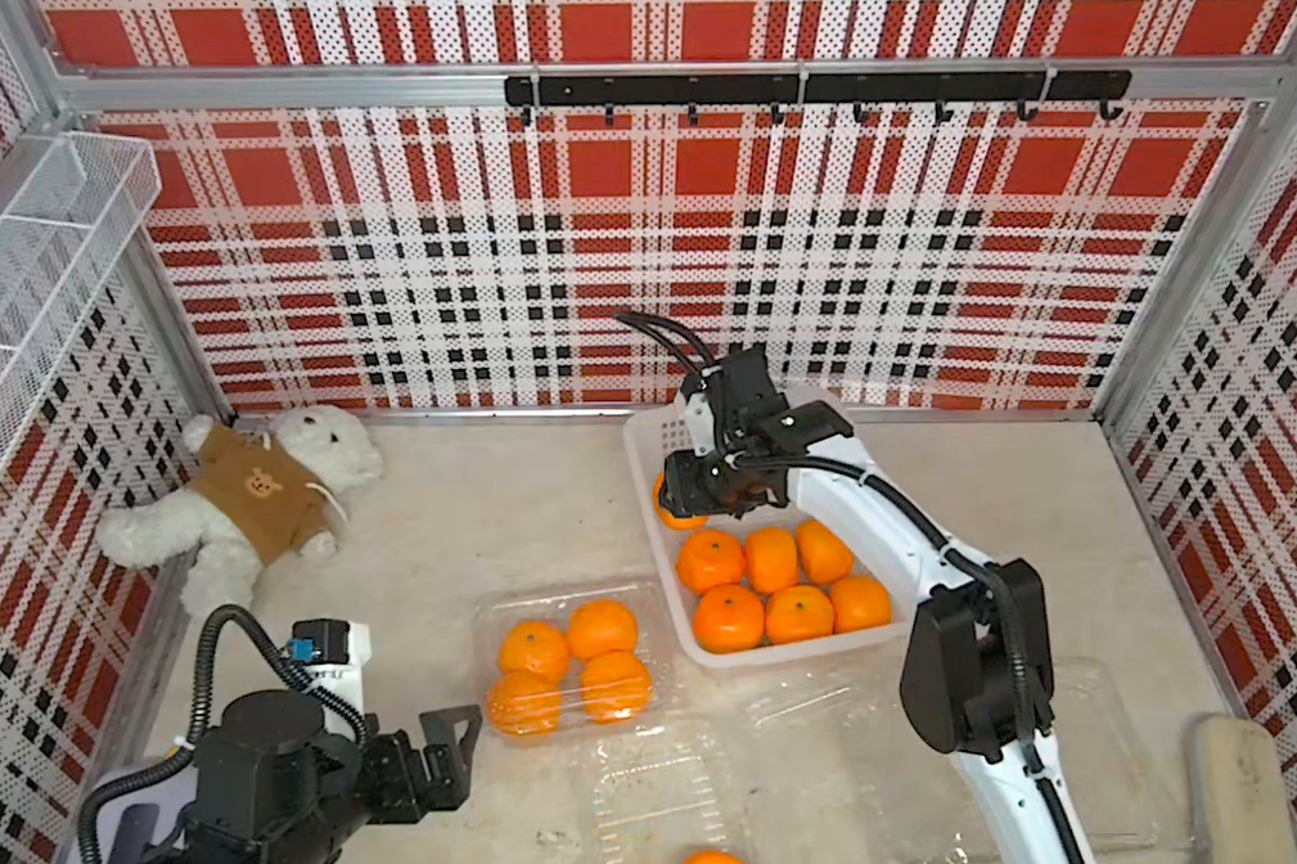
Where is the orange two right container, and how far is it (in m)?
(728, 619), 0.975 m
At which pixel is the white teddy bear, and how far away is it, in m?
(251, 496), 1.052 m
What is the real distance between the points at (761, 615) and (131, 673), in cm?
70.1
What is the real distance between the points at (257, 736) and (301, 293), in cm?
74.4
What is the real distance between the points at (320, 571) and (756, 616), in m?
0.497
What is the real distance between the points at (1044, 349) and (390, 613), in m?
0.875
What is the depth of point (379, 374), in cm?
124.3
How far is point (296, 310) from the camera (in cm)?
115.1
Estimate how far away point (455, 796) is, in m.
0.641
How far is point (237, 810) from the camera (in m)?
0.511
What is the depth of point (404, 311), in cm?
116.5
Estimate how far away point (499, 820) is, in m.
0.895
